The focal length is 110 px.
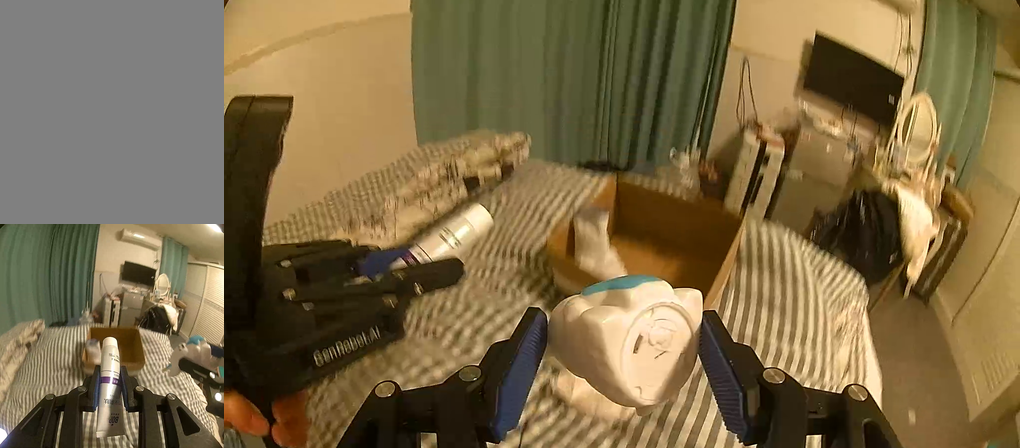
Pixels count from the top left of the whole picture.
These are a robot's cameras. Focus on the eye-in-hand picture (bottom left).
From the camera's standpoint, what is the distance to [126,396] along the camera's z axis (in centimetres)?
6.7

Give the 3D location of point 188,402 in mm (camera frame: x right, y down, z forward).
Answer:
(263, 219, 237)

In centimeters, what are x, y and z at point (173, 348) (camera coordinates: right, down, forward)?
(123.2, 22.6, 185.2)

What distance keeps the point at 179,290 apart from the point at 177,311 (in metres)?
1.328

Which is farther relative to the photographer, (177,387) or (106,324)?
(106,324)

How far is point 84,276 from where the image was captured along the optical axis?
1.867 m

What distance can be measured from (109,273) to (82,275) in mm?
560

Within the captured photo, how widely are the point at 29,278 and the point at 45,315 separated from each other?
0.874m

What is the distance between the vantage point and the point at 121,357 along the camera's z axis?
1.560 feet

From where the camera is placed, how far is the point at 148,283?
2.015 m

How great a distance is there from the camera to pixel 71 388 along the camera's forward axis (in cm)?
29.2

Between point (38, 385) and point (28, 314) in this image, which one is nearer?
point (38, 385)

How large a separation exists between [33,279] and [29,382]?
4.821 ft

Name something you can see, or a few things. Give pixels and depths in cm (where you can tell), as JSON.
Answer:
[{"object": "white pouch", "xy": [93, 348], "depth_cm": 36.9}, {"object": "cluttered dresser", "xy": [131, 305], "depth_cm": 188.9}, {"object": "TV", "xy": [138, 272], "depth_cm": 186.1}, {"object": "checked bed", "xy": [45, 370], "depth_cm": 37.4}, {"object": "open cardboard box", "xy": [131, 343], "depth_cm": 51.8}, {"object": "patterned pillow", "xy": [15, 344]}]

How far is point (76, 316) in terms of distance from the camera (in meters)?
2.209

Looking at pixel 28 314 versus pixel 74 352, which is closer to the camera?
pixel 74 352

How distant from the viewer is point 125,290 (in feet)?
6.080

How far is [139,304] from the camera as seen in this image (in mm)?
1926
